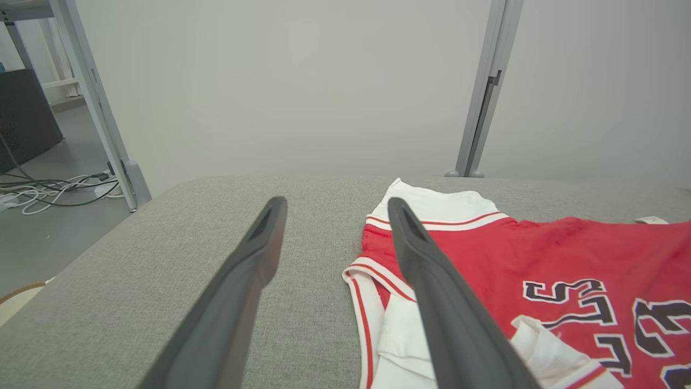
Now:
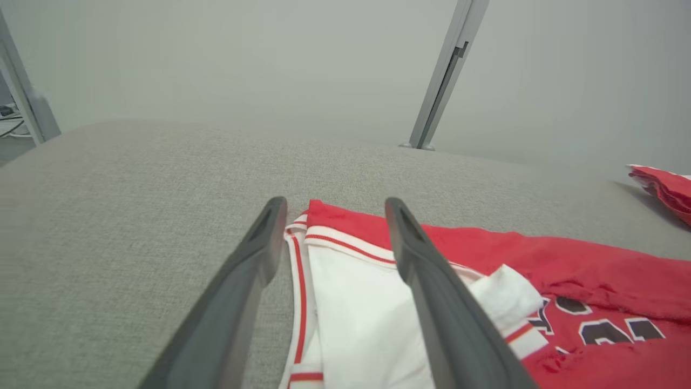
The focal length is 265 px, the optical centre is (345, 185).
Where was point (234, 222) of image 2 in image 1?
[308, 255]
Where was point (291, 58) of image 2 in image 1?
[336, 109]
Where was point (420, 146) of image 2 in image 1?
[467, 174]
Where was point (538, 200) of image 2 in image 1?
[598, 216]
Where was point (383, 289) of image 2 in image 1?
hidden
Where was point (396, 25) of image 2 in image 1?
[428, 67]
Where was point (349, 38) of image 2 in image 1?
[386, 85]
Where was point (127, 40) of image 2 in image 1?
[203, 112]
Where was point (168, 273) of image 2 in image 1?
[263, 298]
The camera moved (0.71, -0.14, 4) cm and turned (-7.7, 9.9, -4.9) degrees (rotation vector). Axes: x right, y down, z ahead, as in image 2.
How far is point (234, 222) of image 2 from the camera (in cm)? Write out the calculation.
In image 1: (308, 255)
Lens distortion: small
Corrected for the turn = (308, 255) rotated by (7.7, -9.9, 4.9) degrees = (257, 215)
Shift in x = 257 - 234 = 23 px
Pixels from centre = 257 - 345 = -88 px
Depth = (focal length × move right - pixels from centre × move ahead) / shift = (265 × 0.71 - (-88) × 4) / 23 = (188.15 - (-352)) / 23 = 540.15 / 23 = 23.5 cm
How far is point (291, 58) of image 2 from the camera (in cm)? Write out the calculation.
In image 1: (336, 109)
Lens distortion: small
Corrected for the turn = (336, 109) rotated by (7.7, -9.9, 4.9) degrees = (296, 64)
Shift in y = 64 - 58 = 6 px, too small to triangulate
Depth by eye ≈ 60.2 cm
